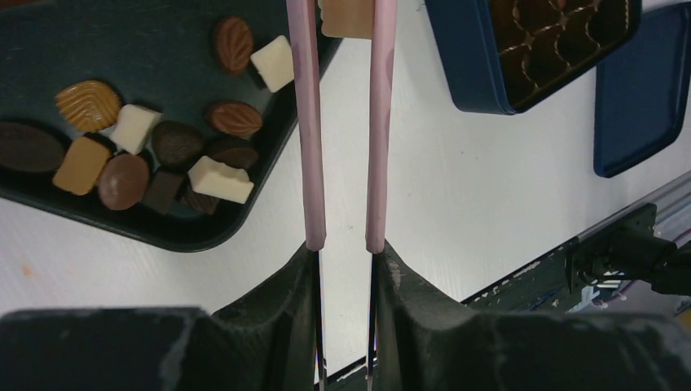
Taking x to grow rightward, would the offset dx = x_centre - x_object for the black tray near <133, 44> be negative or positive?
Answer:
positive
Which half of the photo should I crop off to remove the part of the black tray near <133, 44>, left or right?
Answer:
left
